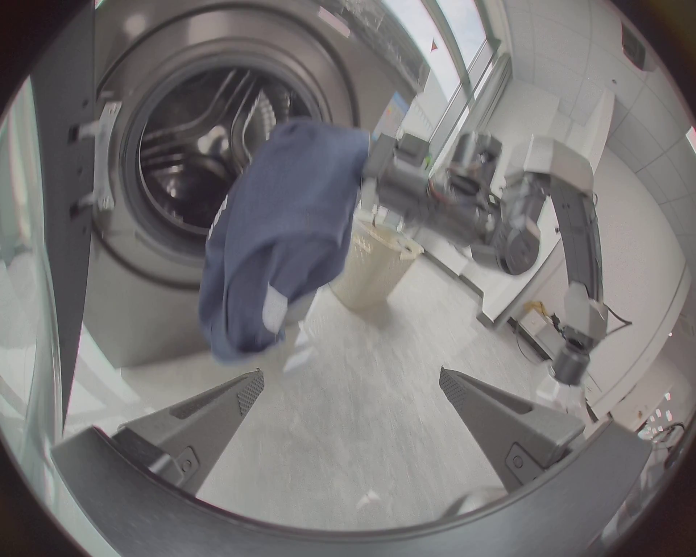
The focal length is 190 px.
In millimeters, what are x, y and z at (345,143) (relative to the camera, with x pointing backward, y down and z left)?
(-169, -138, 2)

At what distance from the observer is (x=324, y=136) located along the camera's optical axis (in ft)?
0.527

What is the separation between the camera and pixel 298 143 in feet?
0.517

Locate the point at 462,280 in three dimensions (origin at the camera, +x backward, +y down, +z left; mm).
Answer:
(-2385, 47, -1600)

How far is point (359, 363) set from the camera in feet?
2.074

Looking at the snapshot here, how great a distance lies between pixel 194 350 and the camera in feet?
1.237

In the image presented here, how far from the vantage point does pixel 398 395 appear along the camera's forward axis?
581mm

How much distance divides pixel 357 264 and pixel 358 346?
32.2 centimetres

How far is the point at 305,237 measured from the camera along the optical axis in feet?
0.541

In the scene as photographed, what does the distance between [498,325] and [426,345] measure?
120.3 cm

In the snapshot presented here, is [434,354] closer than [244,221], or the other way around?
[244,221]

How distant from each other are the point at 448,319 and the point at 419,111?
1.731m

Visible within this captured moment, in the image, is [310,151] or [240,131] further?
[240,131]

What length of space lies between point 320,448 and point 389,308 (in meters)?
0.756

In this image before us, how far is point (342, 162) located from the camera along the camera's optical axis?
168 millimetres

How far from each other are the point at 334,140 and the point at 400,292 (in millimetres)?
1149

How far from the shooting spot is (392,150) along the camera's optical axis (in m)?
0.173

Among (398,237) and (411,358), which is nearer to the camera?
(411,358)

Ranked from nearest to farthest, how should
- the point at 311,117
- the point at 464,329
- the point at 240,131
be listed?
the point at 311,117
the point at 240,131
the point at 464,329

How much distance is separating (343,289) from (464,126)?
2193mm

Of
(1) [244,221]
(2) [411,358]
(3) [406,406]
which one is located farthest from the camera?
(2) [411,358]

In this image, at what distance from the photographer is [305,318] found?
0.688 meters

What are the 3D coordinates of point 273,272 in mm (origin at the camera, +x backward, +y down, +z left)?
(-168, -4, 69)
